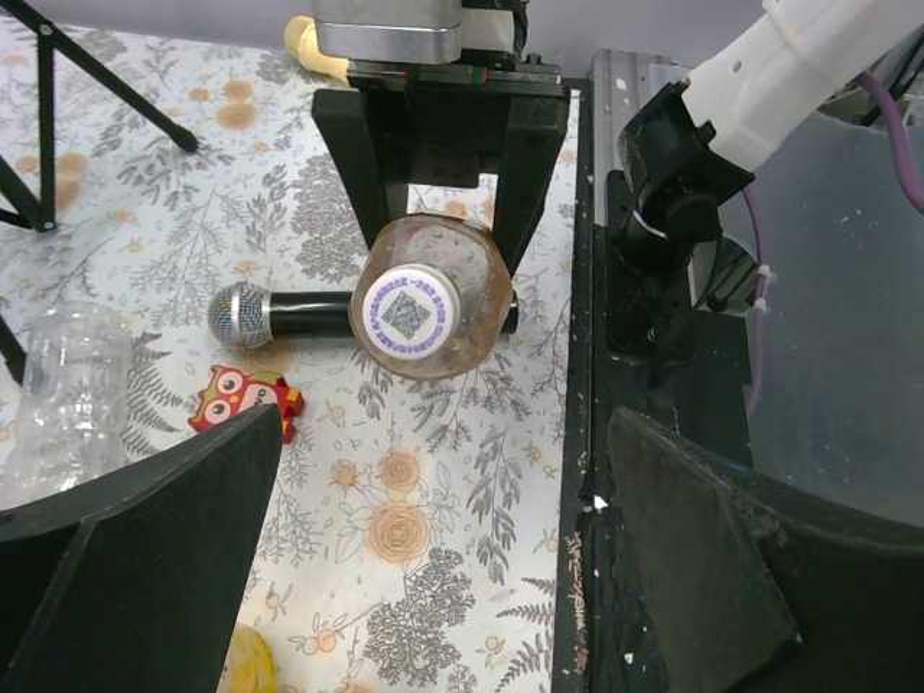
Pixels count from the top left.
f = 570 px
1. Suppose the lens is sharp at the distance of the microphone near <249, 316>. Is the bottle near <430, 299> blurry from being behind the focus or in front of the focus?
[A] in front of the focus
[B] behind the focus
A
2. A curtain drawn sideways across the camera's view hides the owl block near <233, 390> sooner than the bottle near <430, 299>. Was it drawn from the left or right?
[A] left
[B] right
A
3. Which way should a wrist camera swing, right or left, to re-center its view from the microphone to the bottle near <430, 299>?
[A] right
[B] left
A
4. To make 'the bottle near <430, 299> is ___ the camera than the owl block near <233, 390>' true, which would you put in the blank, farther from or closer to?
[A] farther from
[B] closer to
B
